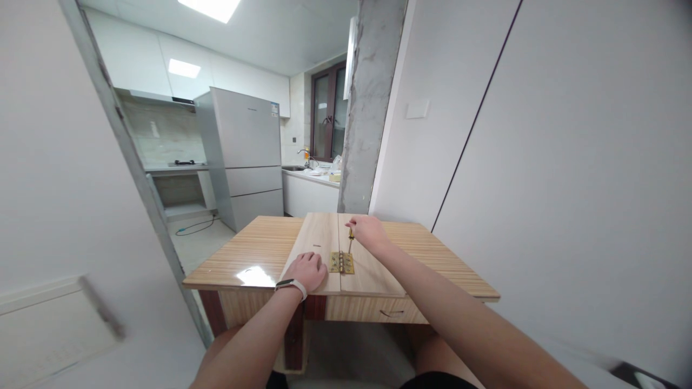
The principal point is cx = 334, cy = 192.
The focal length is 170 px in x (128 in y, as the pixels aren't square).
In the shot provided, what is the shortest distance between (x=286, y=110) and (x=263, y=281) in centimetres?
273.4

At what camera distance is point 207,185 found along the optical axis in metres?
2.019

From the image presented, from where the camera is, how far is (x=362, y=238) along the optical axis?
0.391 meters

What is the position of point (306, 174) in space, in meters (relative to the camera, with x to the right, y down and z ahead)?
(-0.280, -0.237, 1.694)

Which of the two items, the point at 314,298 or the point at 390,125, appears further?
the point at 390,125

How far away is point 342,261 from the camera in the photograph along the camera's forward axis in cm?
54.2

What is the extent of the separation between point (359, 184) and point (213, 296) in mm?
899

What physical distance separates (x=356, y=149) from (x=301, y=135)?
175.7 cm

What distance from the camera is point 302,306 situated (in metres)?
0.506

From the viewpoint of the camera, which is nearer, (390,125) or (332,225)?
(332,225)

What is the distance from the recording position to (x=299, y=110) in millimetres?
2279

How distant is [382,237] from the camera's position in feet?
1.230

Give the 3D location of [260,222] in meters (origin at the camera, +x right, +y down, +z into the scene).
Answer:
(-0.385, 0.208, 0.872)

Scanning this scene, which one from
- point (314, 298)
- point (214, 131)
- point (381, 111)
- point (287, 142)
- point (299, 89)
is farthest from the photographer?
point (287, 142)

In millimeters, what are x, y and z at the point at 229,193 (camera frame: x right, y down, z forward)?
(-1004, 17, 1612)

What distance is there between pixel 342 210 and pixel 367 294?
2.709ft

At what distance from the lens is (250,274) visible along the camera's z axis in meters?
0.500

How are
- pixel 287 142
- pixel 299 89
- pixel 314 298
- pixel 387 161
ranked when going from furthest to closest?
pixel 287 142, pixel 299 89, pixel 387 161, pixel 314 298

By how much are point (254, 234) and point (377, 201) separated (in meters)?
0.736

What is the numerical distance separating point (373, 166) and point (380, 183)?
15.0 centimetres

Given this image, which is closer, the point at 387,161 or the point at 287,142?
the point at 387,161

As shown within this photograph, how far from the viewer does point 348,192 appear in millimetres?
1148

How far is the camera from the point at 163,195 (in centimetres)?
272.2
